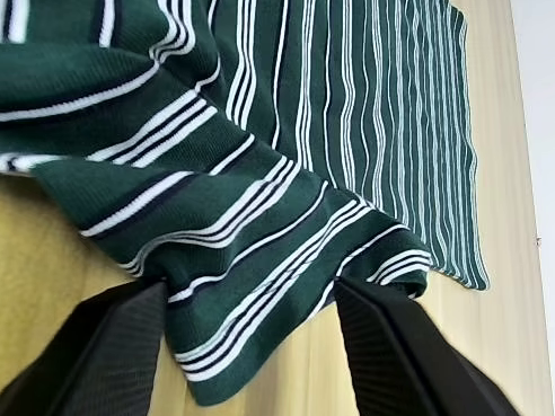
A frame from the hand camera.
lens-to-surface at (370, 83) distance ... 235 mm
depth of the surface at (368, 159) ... 216 mm
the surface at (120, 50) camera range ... 86 mm
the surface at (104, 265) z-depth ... 92 mm
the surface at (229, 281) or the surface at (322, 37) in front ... The surface at (229, 281)
